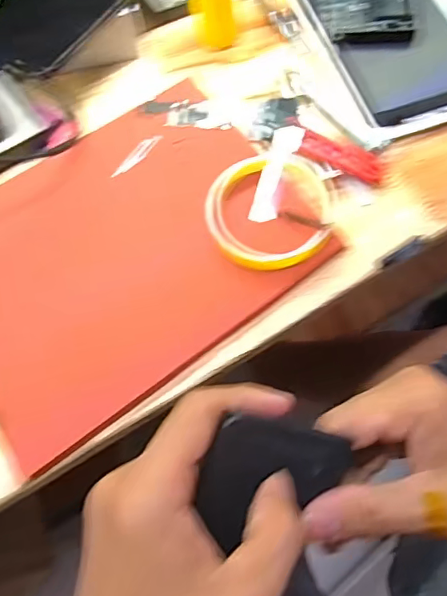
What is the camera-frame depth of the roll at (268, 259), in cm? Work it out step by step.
Edges: (204, 212), (331, 212)
Physical size across the view ≈ 8.8 cm
Size in pixels = 331 - 204 = 127 px
Focal length ≈ 520 px
Depth = focal length * physical size / size in pixels = 520 * 8.8 / 127 = 36.0 cm
